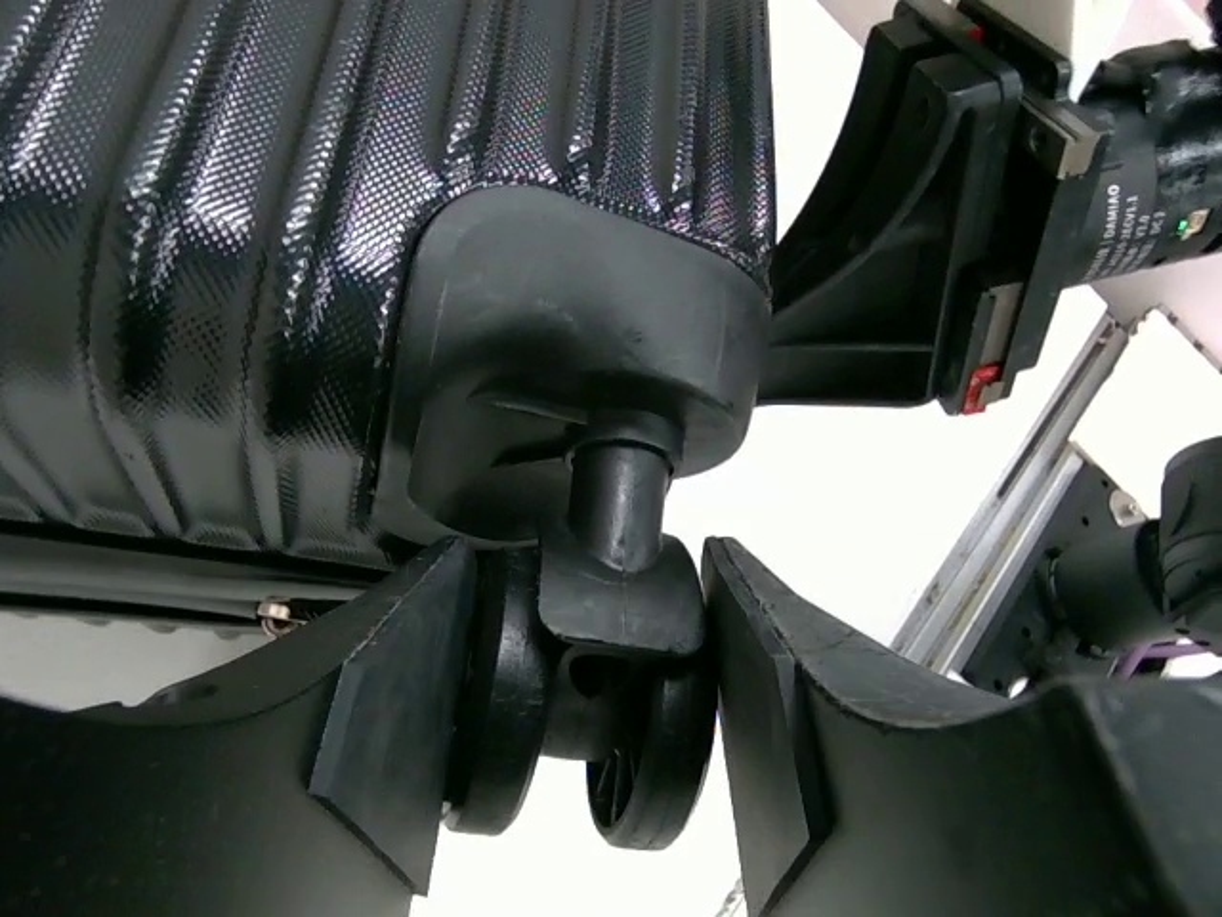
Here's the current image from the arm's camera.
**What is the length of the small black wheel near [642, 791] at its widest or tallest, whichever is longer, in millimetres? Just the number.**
31

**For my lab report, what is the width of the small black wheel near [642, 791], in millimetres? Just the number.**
16

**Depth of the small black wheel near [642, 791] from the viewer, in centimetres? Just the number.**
11.9

